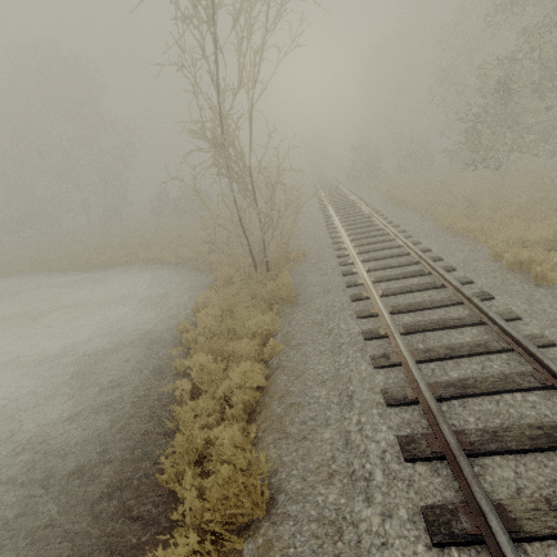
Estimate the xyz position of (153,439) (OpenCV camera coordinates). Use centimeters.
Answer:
(-207, 269, 653)

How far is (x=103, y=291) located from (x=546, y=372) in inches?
666

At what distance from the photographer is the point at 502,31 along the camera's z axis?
25.4 metres

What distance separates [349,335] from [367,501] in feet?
12.2

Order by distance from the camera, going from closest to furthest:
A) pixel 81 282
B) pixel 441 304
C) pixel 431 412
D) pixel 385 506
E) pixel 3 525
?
1. pixel 385 506
2. pixel 431 412
3. pixel 3 525
4. pixel 441 304
5. pixel 81 282

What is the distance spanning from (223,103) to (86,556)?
1197 cm

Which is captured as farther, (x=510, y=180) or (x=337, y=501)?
(x=510, y=180)

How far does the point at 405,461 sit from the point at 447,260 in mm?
7361

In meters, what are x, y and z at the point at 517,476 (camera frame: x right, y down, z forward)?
(2.24, 1.87, 3.80)

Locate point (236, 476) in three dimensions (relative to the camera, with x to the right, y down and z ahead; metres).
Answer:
(-0.43, 2.00, 3.96)

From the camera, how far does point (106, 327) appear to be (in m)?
12.9

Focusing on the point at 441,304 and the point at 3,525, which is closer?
the point at 3,525

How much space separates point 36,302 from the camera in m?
18.3

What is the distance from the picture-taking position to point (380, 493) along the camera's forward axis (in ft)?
12.8

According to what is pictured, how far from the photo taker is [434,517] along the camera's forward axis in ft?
11.3

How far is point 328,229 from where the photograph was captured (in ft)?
57.4

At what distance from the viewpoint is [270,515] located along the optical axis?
13.3 ft

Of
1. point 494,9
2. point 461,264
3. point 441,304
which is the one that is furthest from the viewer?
point 494,9

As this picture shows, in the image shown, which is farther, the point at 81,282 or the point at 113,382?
the point at 81,282

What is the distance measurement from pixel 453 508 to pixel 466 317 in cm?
421

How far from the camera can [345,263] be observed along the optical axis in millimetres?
11843
